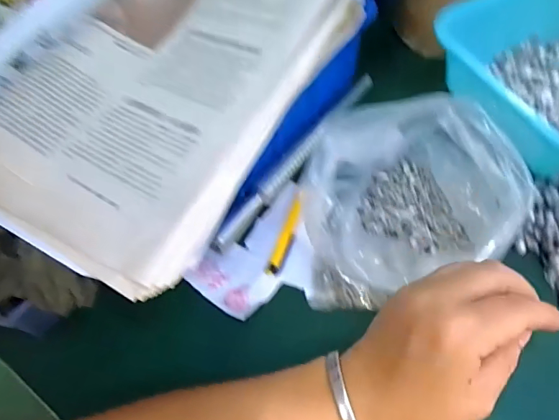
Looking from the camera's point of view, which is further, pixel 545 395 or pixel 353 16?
pixel 353 16

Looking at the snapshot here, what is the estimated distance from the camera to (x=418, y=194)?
14.18 inches

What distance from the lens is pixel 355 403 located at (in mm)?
219

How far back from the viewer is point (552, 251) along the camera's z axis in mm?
341

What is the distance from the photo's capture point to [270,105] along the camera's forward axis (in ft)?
0.993

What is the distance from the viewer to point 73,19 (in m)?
0.366

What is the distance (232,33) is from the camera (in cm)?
33.2

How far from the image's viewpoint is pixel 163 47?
342 millimetres

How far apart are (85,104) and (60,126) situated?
0.081 feet

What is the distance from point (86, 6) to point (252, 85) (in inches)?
6.68

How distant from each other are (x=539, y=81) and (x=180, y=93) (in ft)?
1.162

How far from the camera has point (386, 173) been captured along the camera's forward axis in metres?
0.378

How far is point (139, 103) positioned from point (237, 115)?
0.242 feet

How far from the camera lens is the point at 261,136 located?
295mm

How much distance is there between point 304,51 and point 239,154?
0.090m

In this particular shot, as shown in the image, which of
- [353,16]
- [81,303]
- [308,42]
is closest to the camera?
[81,303]

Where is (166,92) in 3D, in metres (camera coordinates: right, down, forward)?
(-0.080, -0.083, 0.318)

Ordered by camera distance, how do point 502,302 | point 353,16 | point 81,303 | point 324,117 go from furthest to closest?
point 324,117 → point 353,16 → point 81,303 → point 502,302

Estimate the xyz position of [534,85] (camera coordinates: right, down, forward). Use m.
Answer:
(0.254, -0.123, 0.434)

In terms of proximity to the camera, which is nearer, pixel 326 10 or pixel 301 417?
pixel 301 417

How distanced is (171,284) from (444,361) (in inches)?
6.13

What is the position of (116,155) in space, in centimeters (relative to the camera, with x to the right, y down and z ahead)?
(-10.7, -3.5, 29.4)
